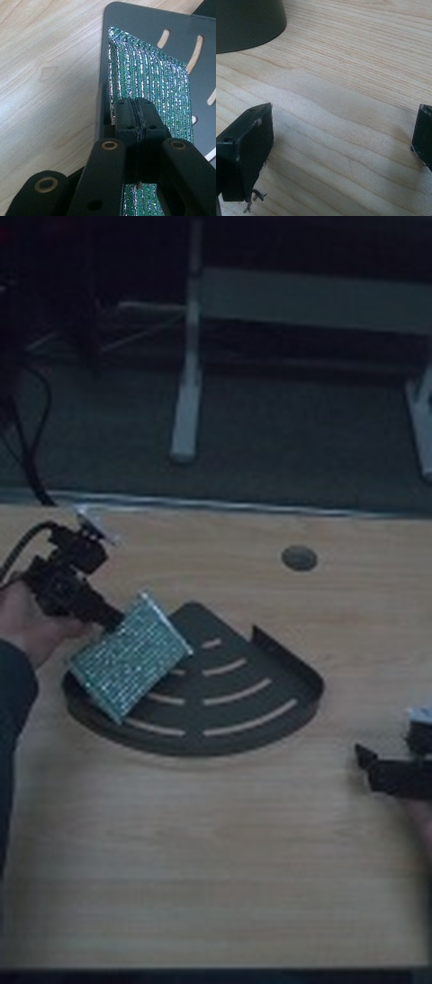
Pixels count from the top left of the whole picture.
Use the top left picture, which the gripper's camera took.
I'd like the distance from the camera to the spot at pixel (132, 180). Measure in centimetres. 8.6 cm
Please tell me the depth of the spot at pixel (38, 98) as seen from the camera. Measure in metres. 0.178 m
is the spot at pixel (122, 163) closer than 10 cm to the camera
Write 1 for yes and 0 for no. 1
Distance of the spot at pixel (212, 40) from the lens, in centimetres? 21.6 cm
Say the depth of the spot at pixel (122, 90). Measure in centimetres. 13.2 cm
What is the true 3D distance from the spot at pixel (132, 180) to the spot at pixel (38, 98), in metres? 0.125 m
